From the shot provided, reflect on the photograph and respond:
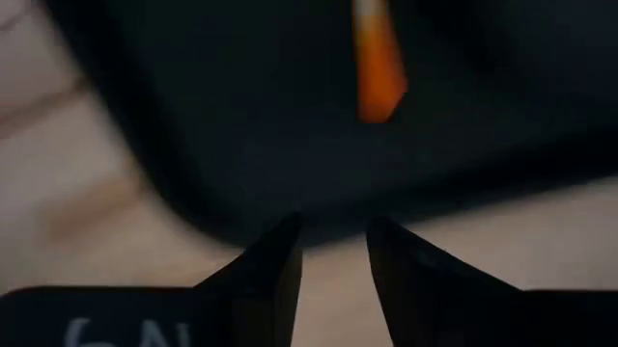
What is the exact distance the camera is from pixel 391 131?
16.7 centimetres

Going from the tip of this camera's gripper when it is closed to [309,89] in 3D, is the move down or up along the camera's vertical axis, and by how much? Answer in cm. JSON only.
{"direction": "up", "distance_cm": 6.4}

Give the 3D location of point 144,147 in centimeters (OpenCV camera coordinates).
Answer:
(-9.3, -1.6, 17.3)

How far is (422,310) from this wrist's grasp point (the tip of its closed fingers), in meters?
0.04

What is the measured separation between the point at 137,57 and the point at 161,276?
0.14 meters

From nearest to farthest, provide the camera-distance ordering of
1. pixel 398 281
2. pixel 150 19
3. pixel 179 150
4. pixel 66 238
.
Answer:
1. pixel 398 281
2. pixel 150 19
3. pixel 179 150
4. pixel 66 238

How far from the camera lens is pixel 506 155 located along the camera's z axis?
172mm

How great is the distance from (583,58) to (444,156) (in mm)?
79

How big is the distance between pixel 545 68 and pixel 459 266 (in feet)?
0.46

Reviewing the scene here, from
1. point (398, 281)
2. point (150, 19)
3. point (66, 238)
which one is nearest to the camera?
point (398, 281)

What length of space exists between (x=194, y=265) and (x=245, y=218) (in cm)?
5.4

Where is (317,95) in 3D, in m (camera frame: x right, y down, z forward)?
(0.003, -0.041, 0.160)

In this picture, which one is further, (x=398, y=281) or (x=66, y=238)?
(x=66, y=238)

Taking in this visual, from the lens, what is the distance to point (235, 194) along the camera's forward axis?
0.601 ft

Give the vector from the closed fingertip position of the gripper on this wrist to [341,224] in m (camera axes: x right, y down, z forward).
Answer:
(0.008, 0.010, 0.079)

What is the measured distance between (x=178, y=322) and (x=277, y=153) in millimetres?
141

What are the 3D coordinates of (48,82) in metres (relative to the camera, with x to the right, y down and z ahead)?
(-0.135, -0.048, 0.158)

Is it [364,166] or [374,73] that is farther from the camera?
[364,166]

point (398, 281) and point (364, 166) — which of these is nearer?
point (398, 281)

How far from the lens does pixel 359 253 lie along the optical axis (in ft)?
0.66

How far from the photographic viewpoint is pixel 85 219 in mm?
193

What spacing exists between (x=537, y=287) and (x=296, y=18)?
0.23m

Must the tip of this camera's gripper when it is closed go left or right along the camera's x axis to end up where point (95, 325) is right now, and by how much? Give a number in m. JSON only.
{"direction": "left", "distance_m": 0.034}

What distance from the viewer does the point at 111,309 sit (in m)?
0.03

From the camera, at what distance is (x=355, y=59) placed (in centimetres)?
15.4

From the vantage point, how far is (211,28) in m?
0.15

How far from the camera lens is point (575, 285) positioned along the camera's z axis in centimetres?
21.0
